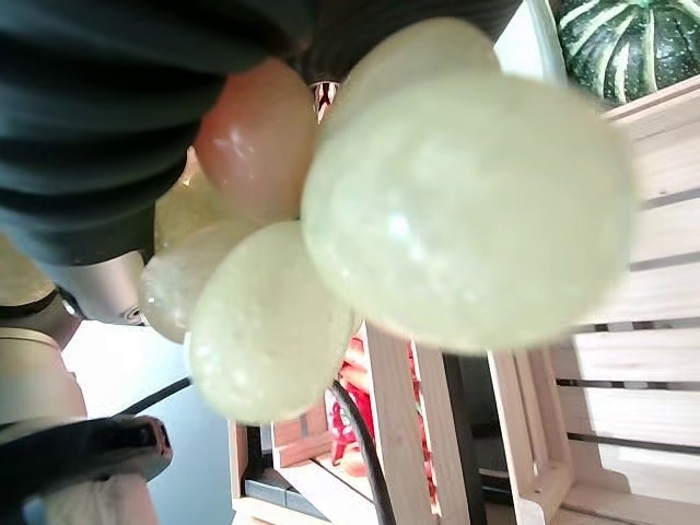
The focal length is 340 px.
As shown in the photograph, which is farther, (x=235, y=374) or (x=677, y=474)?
(x=677, y=474)

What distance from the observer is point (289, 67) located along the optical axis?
64 millimetres

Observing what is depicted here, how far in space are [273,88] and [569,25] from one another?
1.717 feet

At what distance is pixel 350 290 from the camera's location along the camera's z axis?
0.228 feet

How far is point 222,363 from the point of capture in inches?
2.97

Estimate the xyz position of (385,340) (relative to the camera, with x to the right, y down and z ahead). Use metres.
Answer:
(0.065, 0.073, 0.425)

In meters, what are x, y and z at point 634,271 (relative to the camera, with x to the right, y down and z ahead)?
(0.385, -0.013, 0.443)

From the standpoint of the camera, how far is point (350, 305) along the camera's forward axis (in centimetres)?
7.8

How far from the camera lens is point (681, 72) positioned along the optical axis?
0.33 metres

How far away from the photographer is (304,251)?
0.07 m

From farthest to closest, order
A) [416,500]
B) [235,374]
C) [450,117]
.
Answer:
[416,500]
[235,374]
[450,117]

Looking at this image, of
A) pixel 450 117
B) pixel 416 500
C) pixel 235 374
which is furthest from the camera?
pixel 416 500

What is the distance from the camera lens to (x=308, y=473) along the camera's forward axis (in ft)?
2.15

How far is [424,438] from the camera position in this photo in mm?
433

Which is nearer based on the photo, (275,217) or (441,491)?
(275,217)

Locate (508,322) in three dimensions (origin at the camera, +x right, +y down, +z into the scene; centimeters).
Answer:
(3.4, 0.8, 6.7)

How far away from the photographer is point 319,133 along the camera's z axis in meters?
0.07

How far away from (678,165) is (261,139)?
56.6 cm

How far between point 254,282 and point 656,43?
19.63 inches

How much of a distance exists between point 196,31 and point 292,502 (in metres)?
0.70

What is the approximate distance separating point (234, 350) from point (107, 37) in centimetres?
5.5

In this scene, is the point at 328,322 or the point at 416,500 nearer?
the point at 328,322

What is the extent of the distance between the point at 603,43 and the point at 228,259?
1.699 ft
